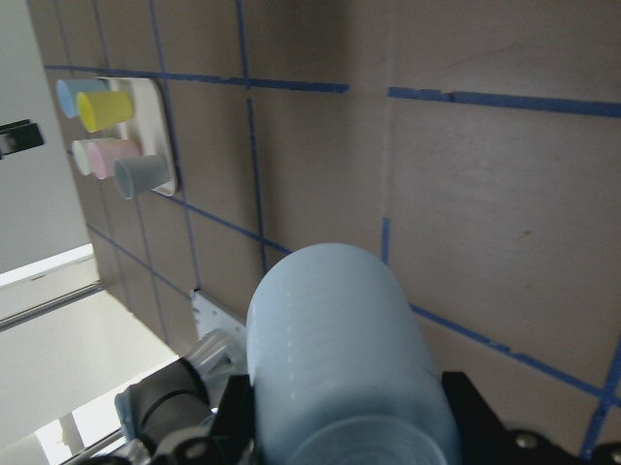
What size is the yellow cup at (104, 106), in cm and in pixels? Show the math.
Actual span ≈ 9.3 cm
Edges: (80, 114), (129, 98)
Apparent span = √((129 - 80)² + (114 - 98)²) = 52 px
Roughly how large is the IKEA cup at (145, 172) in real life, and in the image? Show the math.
Actual span ≈ 9.5 cm
Edges: (117, 181), (167, 166)
Apparent span = √((167 - 117)² + (181 - 166)²) = 52 px
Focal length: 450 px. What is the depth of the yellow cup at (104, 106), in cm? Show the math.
Depth = focal length × actual span / apparent span = 450 × 9.3 / 52 = 80.5 cm
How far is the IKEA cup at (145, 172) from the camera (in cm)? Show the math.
Depth = focal length × actual span / apparent span = 450 × 9.5 / 52 = 82.2 cm
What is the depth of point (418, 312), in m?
0.530
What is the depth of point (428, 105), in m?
0.430
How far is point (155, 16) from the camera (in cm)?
73.8
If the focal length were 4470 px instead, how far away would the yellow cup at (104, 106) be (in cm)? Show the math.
Depth = focal length × actual span / apparent span = 4470 × 9.3 / 52 = 799.4 cm
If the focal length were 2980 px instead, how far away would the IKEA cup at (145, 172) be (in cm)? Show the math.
Depth = focal length × actual span / apparent span = 2980 × 9.5 / 52 = 544.4 cm
